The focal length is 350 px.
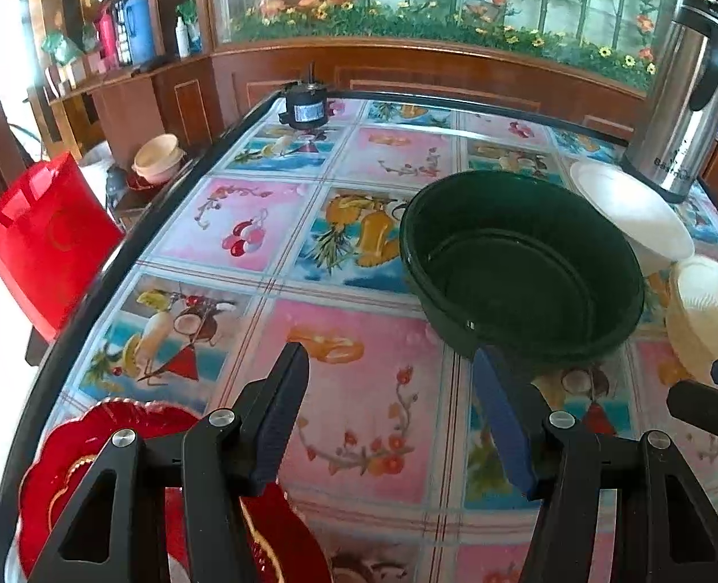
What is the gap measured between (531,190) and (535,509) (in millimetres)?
235

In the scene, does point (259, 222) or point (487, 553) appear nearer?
point (487, 553)

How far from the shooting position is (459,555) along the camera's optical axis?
0.476 feet

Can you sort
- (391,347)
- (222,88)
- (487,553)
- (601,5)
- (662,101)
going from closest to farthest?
(487,553)
(391,347)
(662,101)
(601,5)
(222,88)

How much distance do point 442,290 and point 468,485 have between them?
141 mm

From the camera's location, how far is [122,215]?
78.5 centimetres

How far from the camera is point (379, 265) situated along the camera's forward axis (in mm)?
277

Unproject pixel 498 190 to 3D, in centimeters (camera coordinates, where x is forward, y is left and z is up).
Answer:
(26.1, -11.2, 8.1)

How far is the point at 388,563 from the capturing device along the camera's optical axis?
0.477 ft

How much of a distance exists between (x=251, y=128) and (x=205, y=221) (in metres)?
0.209

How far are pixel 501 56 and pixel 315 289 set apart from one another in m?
1.076

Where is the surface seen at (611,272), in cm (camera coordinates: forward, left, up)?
(21.0, -18.4, 1.1)

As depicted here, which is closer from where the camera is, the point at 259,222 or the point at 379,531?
the point at 379,531

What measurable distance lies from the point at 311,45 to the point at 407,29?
32.1 centimetres

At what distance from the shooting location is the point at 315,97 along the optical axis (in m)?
0.409

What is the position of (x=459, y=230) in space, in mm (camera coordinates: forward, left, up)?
(280, -82, 50)

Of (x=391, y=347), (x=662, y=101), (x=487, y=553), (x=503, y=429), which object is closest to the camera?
(x=503, y=429)

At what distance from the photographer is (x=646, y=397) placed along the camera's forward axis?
0.187m

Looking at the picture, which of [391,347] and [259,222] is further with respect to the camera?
[259,222]

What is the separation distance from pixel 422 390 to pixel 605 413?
0.130 metres

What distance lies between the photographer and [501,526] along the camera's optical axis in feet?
0.500

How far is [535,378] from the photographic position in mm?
209

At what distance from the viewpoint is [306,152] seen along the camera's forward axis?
0.396 metres
